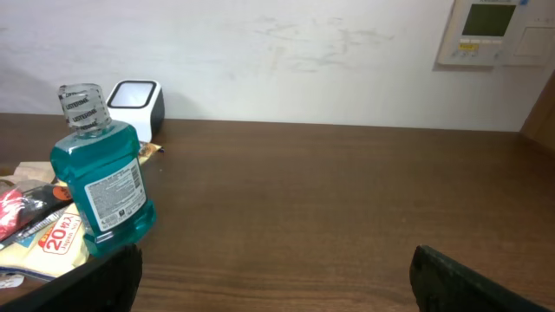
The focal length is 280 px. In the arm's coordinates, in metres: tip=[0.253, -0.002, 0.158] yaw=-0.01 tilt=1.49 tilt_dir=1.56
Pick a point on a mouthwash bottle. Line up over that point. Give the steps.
Mouthwash bottle: pixel (93, 156)
Going straight down, the gripper lands: below the picture
Offset right in the picture: about -0.160 m
Offset up in the picture: about 0.148 m
Picture right, in the arm's axes = (cos(yaw), sin(yaw)) = (cos(-0.01), sin(-0.01)) = (1.000, -0.010)
Picture up, in the arm's axes = (-sin(yaw), cos(yaw)) = (0.010, 1.000)
Move = offset right * picture right + offset up * picture up = -0.160 * (1.000, -0.010) + 0.148 * (0.010, 1.000) = (-0.159, 0.150) m
Goal = tip + move = (0.253, -0.002) + (-0.159, 0.150) = (0.094, 0.148) m
Length of the move = sqrt((-0.159)^2 + 0.150^2) = 0.219 m
Lined up already (within 0.02 m)? 0.219 >= 0.02, so no
